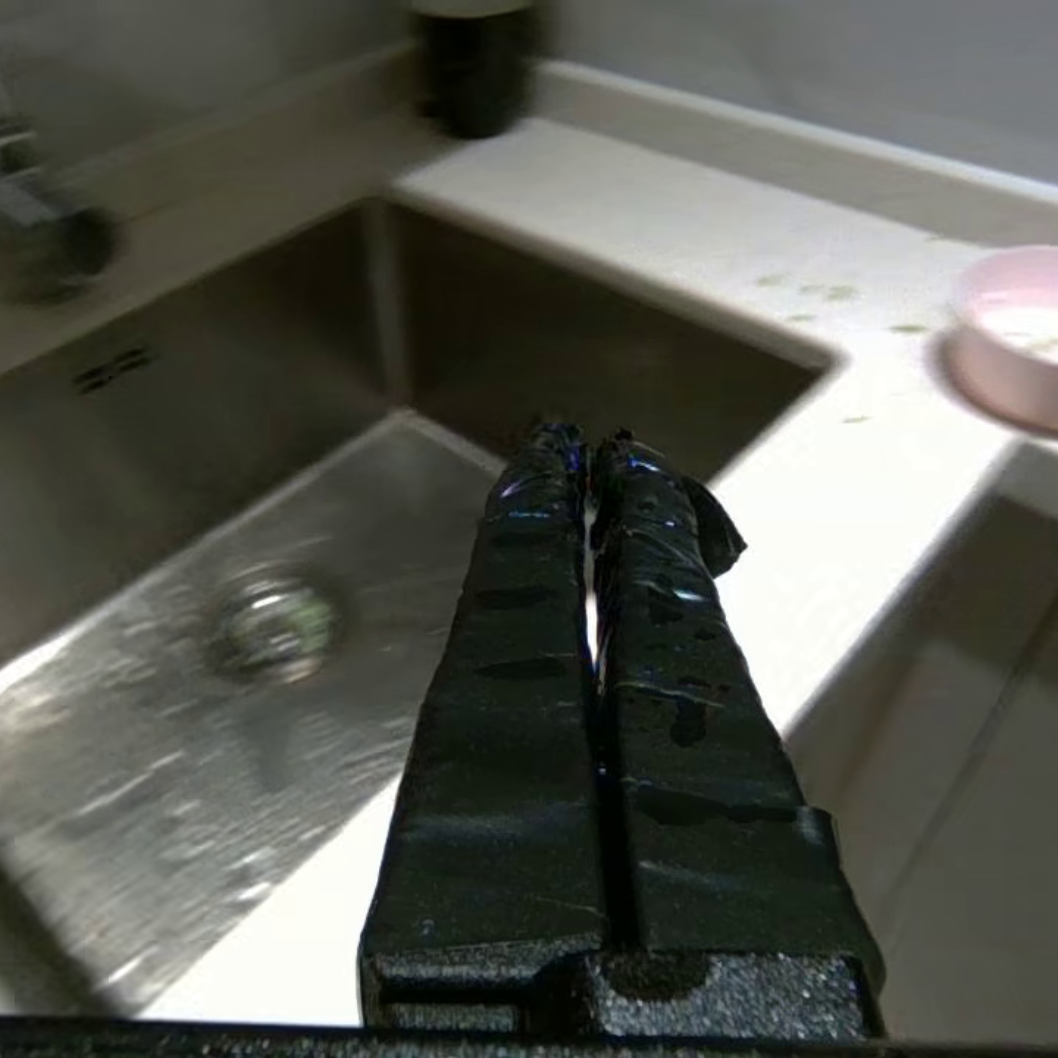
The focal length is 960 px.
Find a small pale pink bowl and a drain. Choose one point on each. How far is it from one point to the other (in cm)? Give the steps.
Small pale pink bowl: at (1049, 394), depth ≈ 46.9 cm
Drain: at (279, 614), depth ≈ 71.6 cm
Difference across the image ≈ 45.0 cm
Depth difference = 71.6 − 46.9 = 24.7 cm
Total distance = √(difference across the image² + depth difference²) = √(45.0² + 24.7²) = 51.3 cm
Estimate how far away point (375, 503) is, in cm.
78.8
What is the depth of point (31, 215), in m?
0.54
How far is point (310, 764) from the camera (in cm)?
63.0
